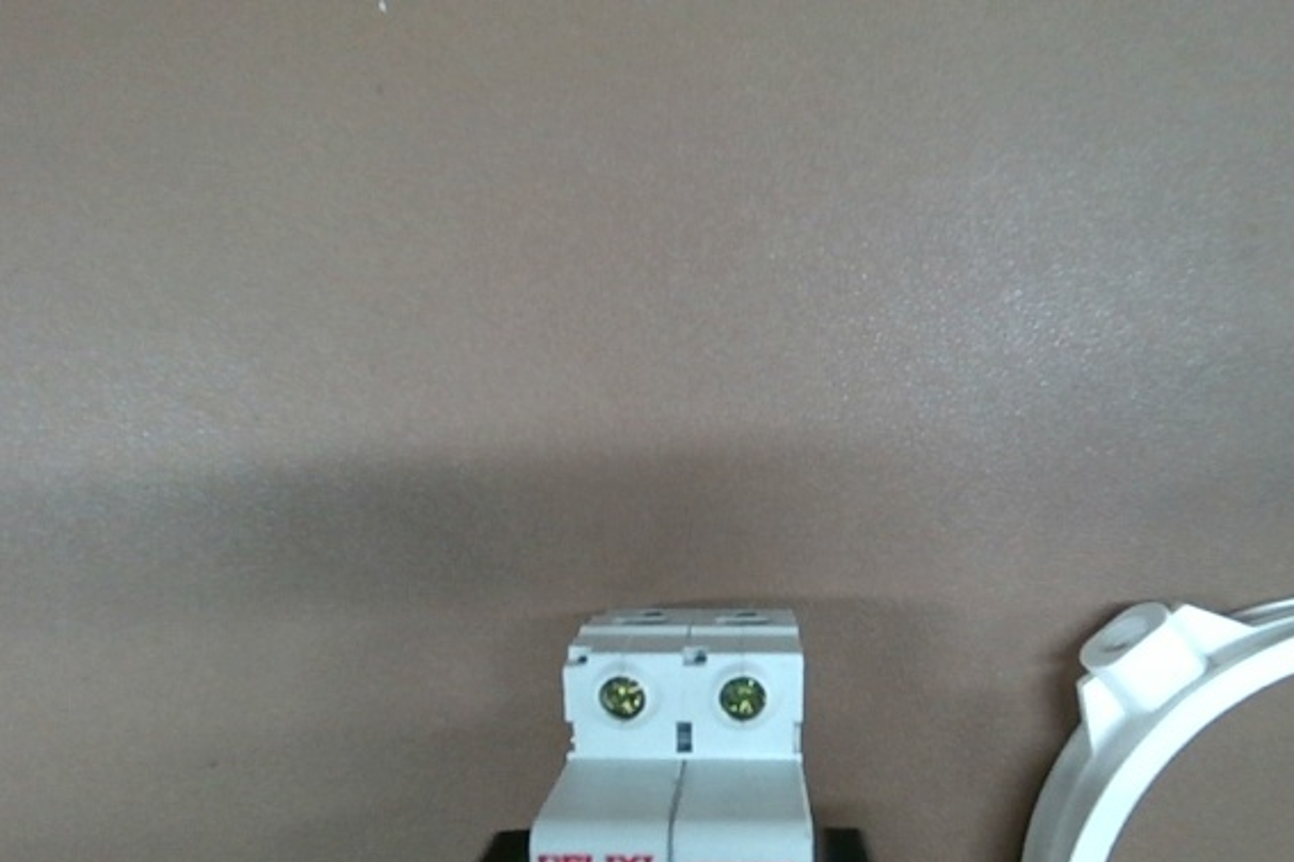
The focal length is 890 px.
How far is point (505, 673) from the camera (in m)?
0.171
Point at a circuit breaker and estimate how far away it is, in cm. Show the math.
Location: (672, 833)
Edges: (532, 851), (811, 851)
Size in the image = 811 - 532 = 279 px
Actual size ≈ 3.5 cm
Distance = focal length * actual size / size in the image = 890 * 3.5 / 279 = 11.2 cm
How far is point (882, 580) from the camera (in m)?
0.167
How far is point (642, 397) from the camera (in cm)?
16.3
